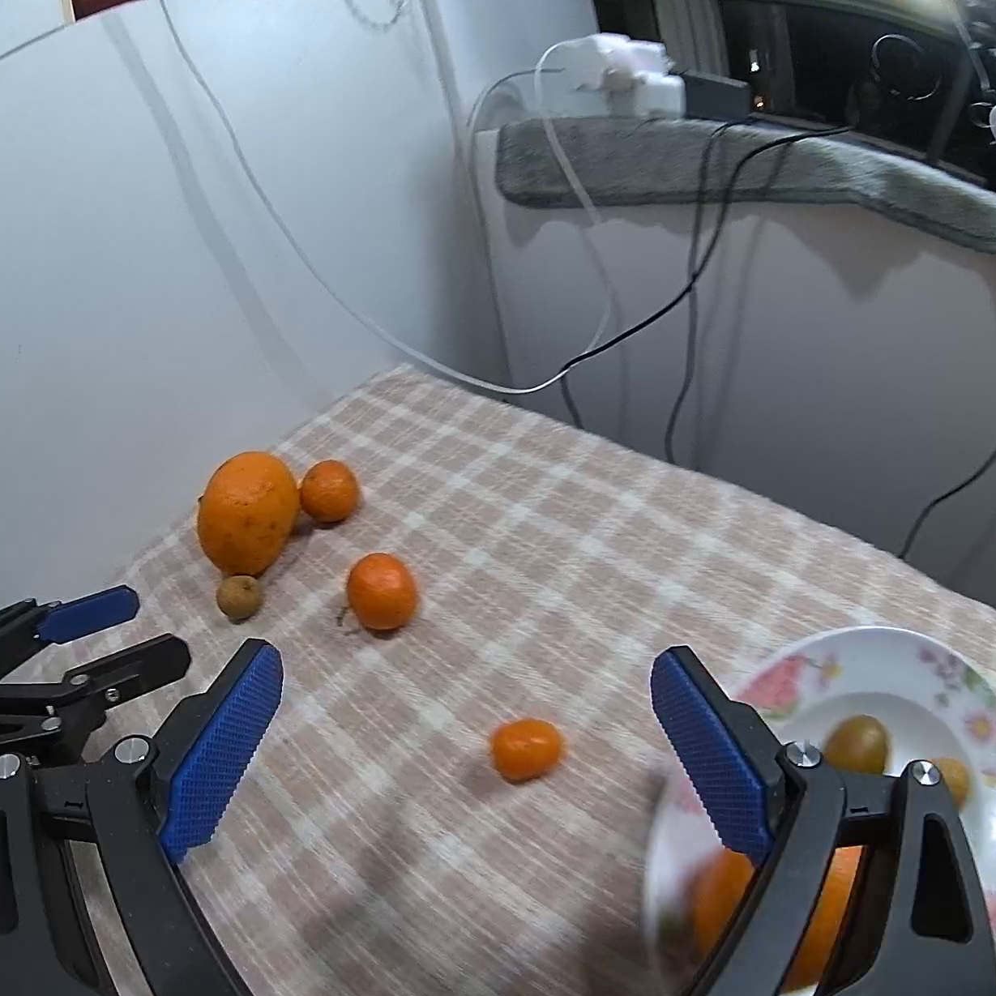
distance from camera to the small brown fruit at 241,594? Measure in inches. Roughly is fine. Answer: It's about 10 in away.
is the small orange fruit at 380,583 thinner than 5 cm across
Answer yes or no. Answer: yes
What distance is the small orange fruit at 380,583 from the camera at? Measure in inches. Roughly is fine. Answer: Around 9 in.
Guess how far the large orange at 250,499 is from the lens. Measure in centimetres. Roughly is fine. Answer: Estimated at 25 cm.
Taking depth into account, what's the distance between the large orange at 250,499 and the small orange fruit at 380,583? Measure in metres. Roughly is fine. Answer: Just about 0.09 m.
